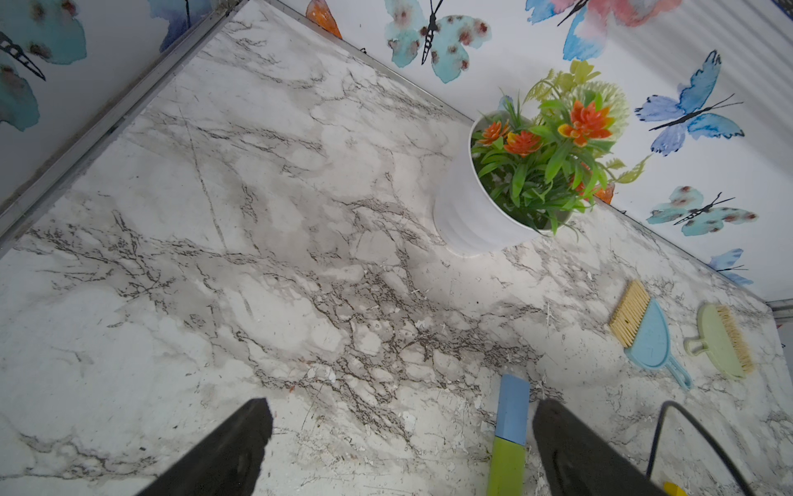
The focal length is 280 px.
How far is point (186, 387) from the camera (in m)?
0.23
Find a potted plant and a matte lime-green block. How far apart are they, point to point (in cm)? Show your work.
Potted plant: pixel (530, 171), depth ≈ 22.9 cm
Matte lime-green block: pixel (508, 462), depth ≈ 28.1 cm
Gap in the image plane ≈ 26.1 cm
Depth gap = 28.1 - 22.9 = 5.2 cm
Distance = sqrt(gap in the image plane^2 + depth gap^2) = sqrt(26.1^2 + 5.2^2) = 26.6 cm
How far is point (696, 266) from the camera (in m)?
0.54
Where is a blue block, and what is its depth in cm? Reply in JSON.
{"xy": [513, 395], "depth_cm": 30.7}
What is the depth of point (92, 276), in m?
0.23
